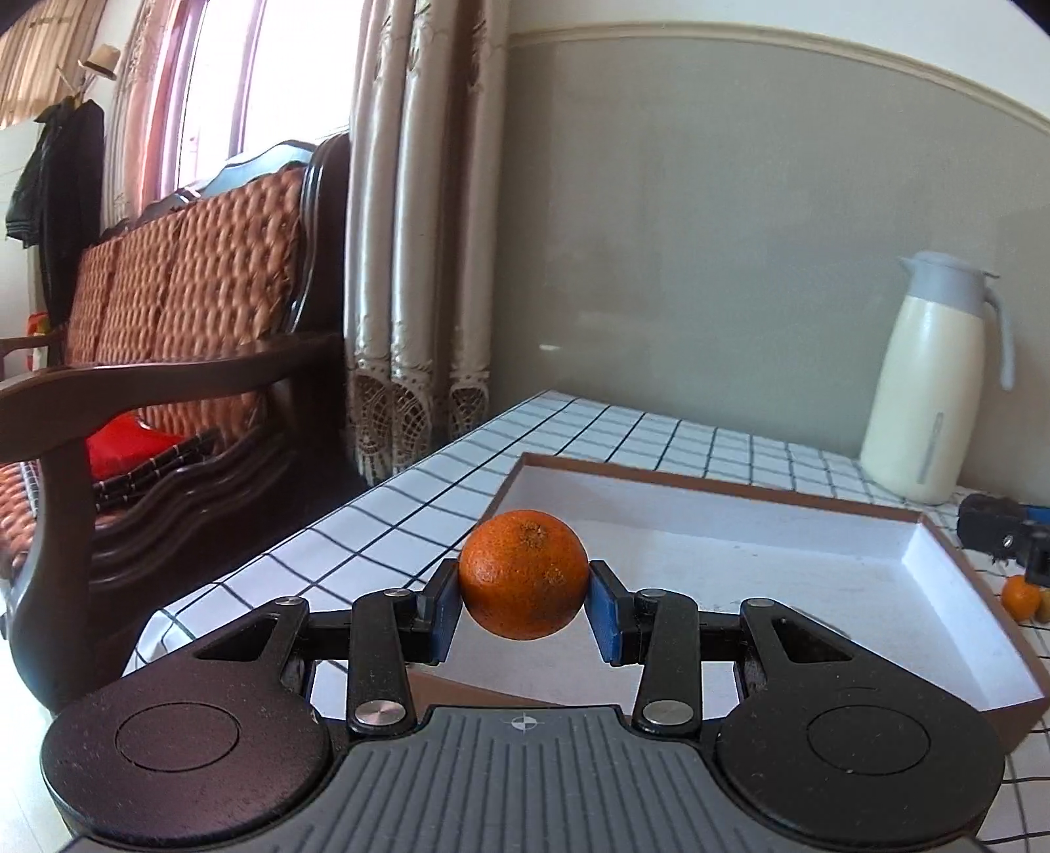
* **the orange mandarin at 524,573 - width:** 3.4 cm
* **Euclidean distance the orange mandarin at 524,573 to the wooden sofa at 165,368:** 51.4 cm
* **farther from viewpoint the wooden sofa at 165,368 vs the orange mandarin at 524,573:** the wooden sofa
